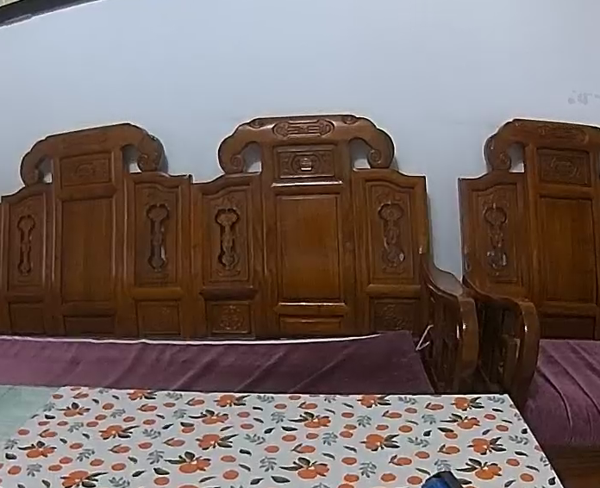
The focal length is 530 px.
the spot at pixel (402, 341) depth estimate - 1.45 m
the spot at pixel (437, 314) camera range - 1.28 m
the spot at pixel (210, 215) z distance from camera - 1.61 m
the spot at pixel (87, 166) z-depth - 1.65 m
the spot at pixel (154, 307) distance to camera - 1.59 m
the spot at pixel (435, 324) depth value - 1.29 m
